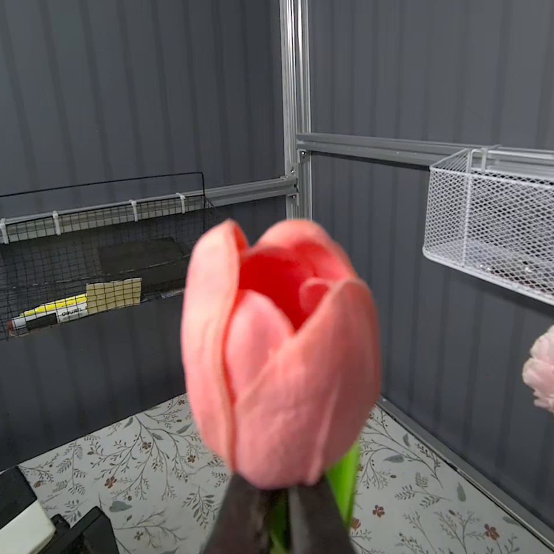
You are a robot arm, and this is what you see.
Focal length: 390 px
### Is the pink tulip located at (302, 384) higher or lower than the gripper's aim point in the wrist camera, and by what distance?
1.4 inches up

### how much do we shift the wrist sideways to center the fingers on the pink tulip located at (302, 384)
0.1 inches to the right

